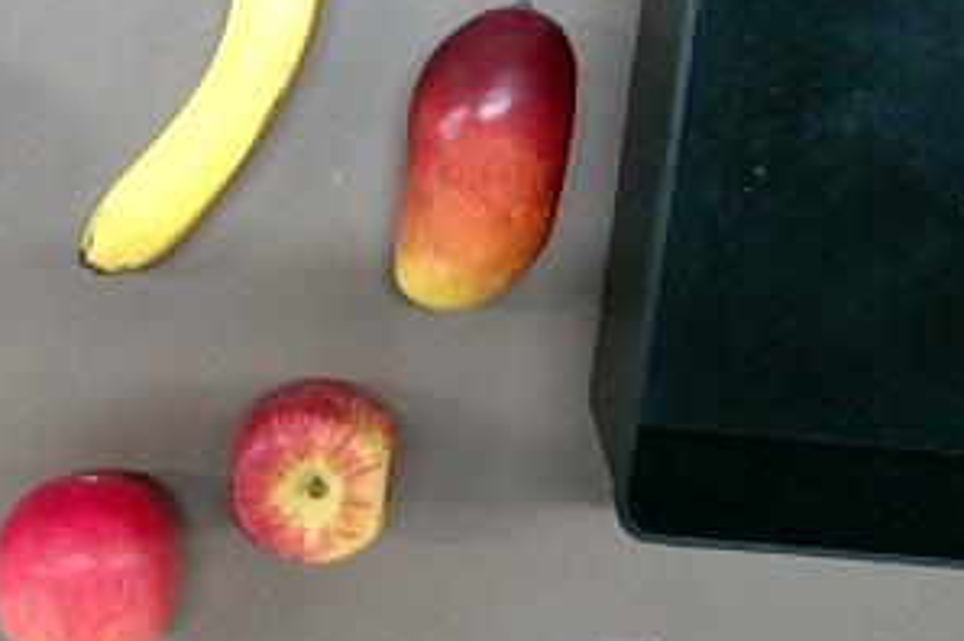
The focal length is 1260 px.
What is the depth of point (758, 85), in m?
0.515
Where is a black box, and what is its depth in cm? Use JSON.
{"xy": [638, 224], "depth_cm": 45.9}
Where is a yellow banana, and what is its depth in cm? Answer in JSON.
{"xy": [237, 37], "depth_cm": 47.8}
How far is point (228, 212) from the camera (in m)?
0.526
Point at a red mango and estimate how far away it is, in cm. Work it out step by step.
Position in the image: (486, 157)
Opposite edges: (470, 307), (504, 8)
Apparent size = sqrt((504 - 470)^2 + (307 - 8)^2) = 301 px
Physical size: about 11.5 cm
Distance = focal length * physical size / apparent size = 1260 * 11.5 / 301 = 48.1 cm
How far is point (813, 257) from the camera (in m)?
0.526
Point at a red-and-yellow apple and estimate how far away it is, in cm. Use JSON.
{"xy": [312, 471], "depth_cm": 48.3}
